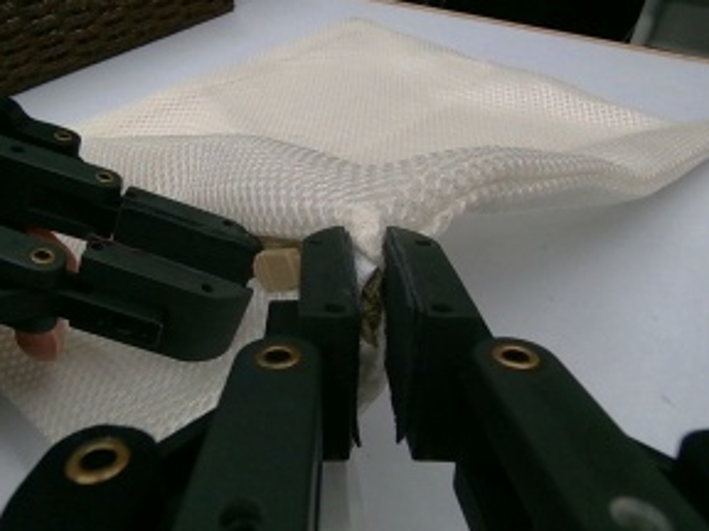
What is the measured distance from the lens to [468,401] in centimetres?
7.3

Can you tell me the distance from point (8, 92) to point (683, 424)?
426 millimetres

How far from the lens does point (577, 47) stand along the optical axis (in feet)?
1.39

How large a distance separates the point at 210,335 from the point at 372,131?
21.6cm

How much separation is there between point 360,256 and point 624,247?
18.2 centimetres

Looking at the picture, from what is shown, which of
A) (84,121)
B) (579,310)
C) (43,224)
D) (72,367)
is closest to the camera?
(43,224)

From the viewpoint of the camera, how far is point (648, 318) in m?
0.22

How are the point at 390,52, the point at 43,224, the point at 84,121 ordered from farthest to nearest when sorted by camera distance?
the point at 390,52
the point at 84,121
the point at 43,224

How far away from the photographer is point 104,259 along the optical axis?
118mm

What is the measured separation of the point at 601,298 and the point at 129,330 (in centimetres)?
18.6

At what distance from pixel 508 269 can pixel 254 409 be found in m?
0.19

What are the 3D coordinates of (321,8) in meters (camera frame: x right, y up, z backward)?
(-0.031, 0.239, -0.488)

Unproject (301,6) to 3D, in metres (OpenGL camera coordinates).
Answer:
(-0.050, 0.245, -0.496)

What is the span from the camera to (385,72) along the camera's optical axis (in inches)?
14.79

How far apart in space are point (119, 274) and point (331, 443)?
0.221ft

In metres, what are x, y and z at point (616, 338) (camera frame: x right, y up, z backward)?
(0.100, -0.028, -0.211)

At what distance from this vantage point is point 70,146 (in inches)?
6.20

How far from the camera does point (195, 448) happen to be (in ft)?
0.21

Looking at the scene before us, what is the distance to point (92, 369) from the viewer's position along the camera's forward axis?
0.615 feet

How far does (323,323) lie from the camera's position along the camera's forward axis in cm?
7.6

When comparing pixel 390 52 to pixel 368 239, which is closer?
pixel 368 239

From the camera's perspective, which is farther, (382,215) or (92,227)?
(92,227)

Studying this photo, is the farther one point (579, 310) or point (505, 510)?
point (579, 310)
